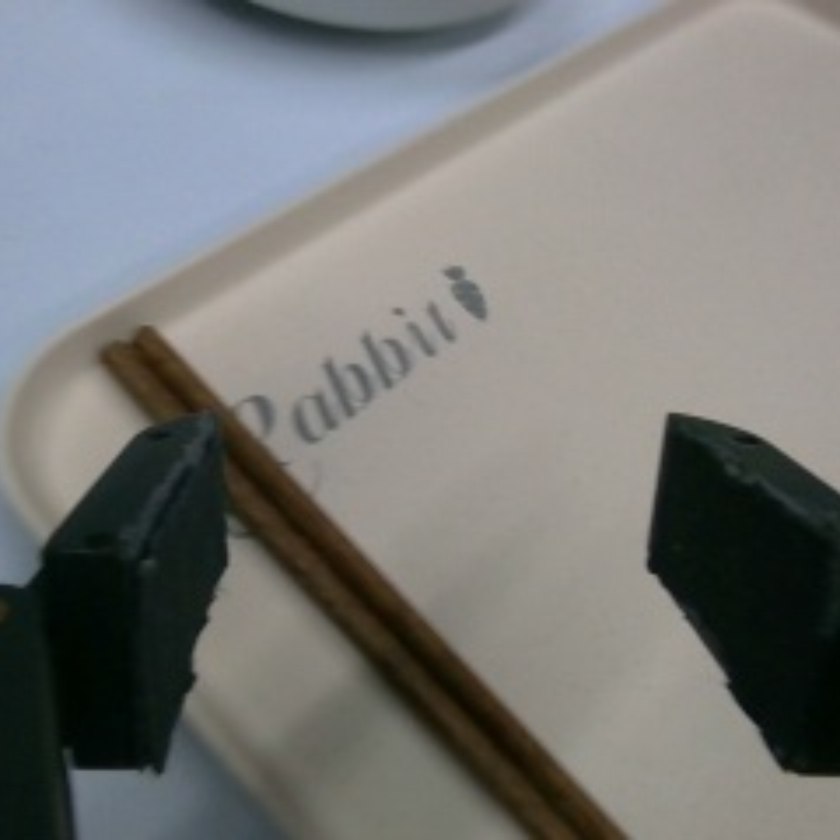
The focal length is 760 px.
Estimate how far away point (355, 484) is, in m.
0.180
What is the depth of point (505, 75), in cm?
28.5
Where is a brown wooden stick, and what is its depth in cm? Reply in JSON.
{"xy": [267, 477], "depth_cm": 17.6}
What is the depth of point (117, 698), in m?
0.070
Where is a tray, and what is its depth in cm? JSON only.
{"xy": [764, 229], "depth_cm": 24.9}
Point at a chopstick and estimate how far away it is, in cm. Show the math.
Location: (481, 729)
Endpoints: (335, 620), (383, 574)
Size in pixels = sqrt((383 - 335)^2 + (620 - 574)^2) = 66 px
Actual size: about 1.4 cm
Depth = focal length * actual size / size in pixels = 760 * 1.4 / 66 = 16.1 cm
